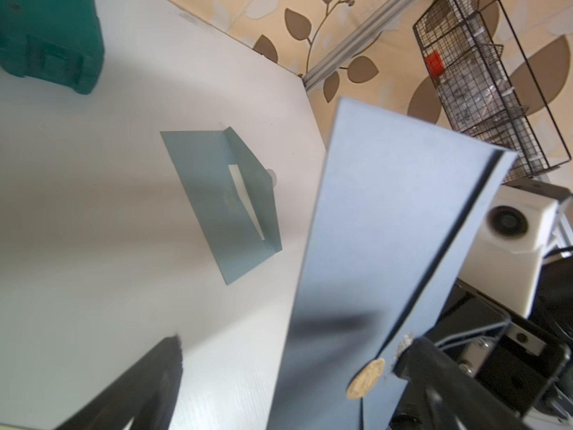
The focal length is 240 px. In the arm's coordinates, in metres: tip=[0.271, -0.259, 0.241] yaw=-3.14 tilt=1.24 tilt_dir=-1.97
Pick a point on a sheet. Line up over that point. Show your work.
Sheet: pixel (204, 194)
Spot straight below the gripper: (296, 350)
Gap right in the image ≈ 0.038 m (measured parallel to the ground, though from here the point appears left of the landing spot)
Gap up in the image ≈ 0.207 m
Image right, in the arm's axes = (cos(yaw), sin(yaw)) = (cos(-3.14), sin(-3.14)) = (-1.000, -0.002)
Image up, in the arm's axes = (-sin(yaw), cos(yaw)) = (0.002, -1.000)
Move = gap right × image right + gap up × image up = 0.038 × (-1.000, -0.002) + 0.207 × (0.002, -1.000) = (-0.038, -0.207) m
Target = tip + move = (0.271, -0.259) + (-0.038, -0.207) = (0.233, -0.466) m
Length of the move = √((-0.038)² + (-0.207)²) = 0.210 m
Lined up to begin with (within 0.02 m)? 0.210 ≥ 0.02, so no
